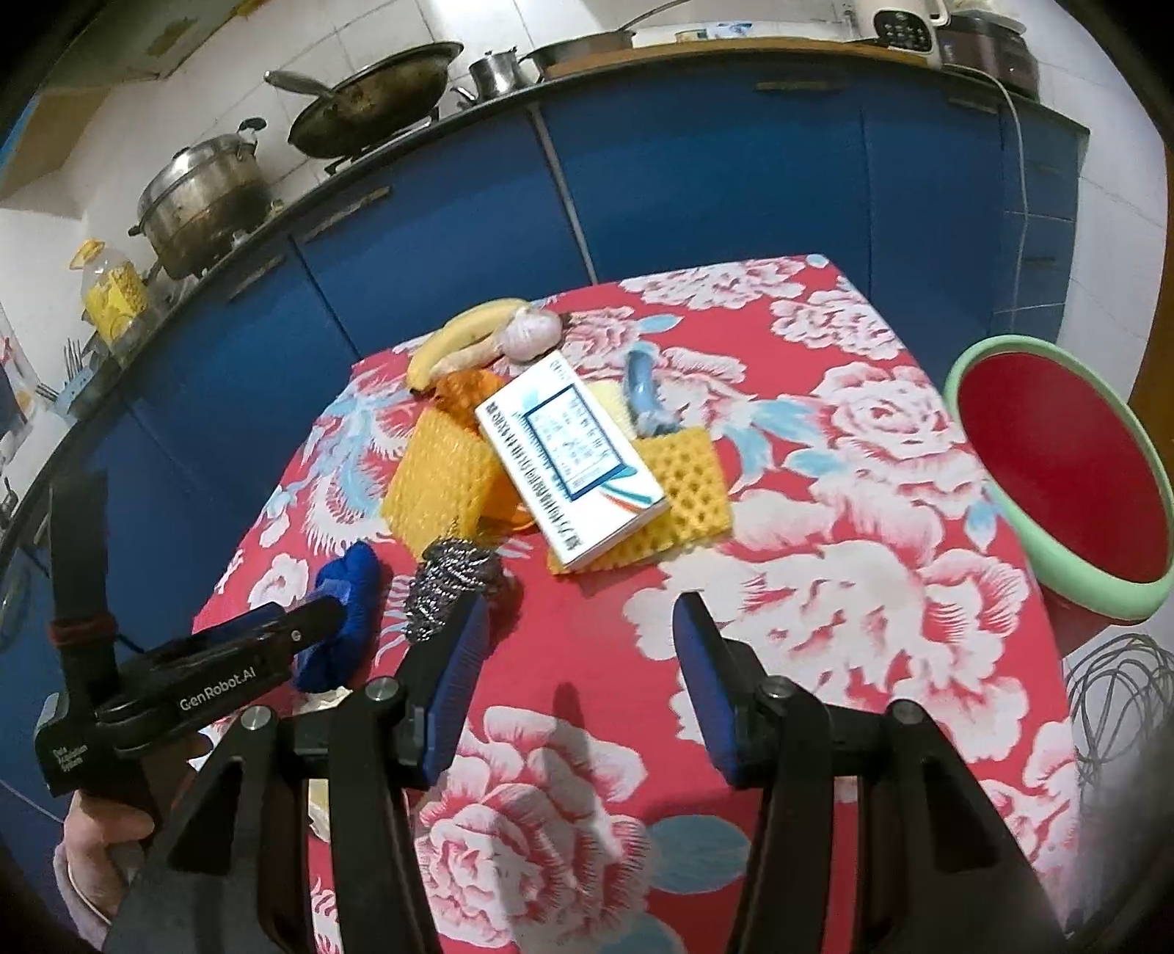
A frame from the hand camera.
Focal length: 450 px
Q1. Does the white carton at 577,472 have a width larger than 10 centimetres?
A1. no

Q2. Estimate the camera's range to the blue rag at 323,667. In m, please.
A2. about 0.190 metres

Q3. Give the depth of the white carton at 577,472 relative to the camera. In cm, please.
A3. about 18.8 centimetres

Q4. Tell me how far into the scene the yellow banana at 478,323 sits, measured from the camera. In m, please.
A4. about 0.408 metres

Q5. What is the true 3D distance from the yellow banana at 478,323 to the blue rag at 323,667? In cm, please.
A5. about 33.3 centimetres

